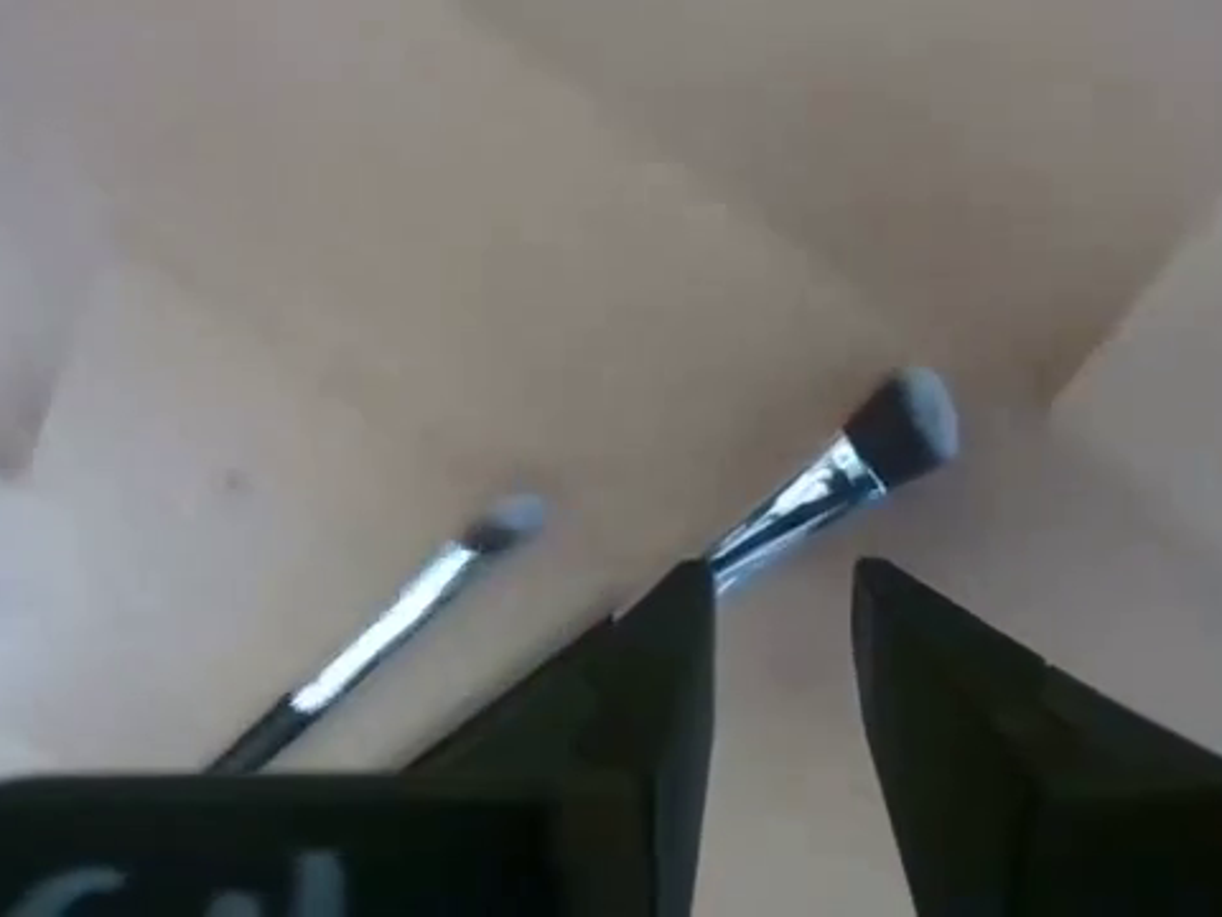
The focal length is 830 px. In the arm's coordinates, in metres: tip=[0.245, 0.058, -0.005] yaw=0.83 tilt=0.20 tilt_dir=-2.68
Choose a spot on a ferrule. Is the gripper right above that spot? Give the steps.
Ferrule: at (787, 510)
Where the gripper would land: (822, 527)
Gap right in the image ≈ -0.006 m
Gap up in the image ≈ 0.002 m
Image right, in the arm's axes = (cos(yaw), sin(yaw)) = (cos(0.83), sin(0.83)) = (0.675, 0.738)
Image up, in the arm's axes = (-sin(yaw), cos(yaw)) = (-0.738, 0.675)
Move = gap right × image right + gap up × image up = -0.006 × (0.675, 0.738) + 0.002 × (-0.738, 0.675) = (-0.006, -0.003) m
Target = tip + move = (0.245, 0.058) + (-0.006, -0.003) = (0.239, 0.055) m
Distance to move = √((-0.006)² + (-0.003)²) = 0.007 m
Lined up (within 0.02 m)? 0.007 < 0.02, so yes
